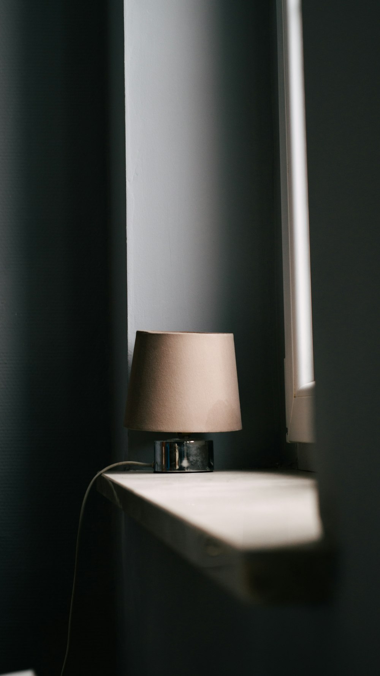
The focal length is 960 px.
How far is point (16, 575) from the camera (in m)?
2.04
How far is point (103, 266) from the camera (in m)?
2.16
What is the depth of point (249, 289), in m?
1.86
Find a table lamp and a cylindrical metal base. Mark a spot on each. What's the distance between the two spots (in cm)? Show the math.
Table lamp: pixel (183, 394), depth ≈ 162.1 cm
Cylindrical metal base: pixel (183, 456), depth ≈ 165.7 cm
Difference in the image plane ≈ 10.7 cm
Depth difference = 165.7 - 162.1 = 3.6 cm
Distance = sqrt(difference in the image plane^2 + depth difference^2) = sqrt(10.7^2 + 3.6^2) = 11.3 cm
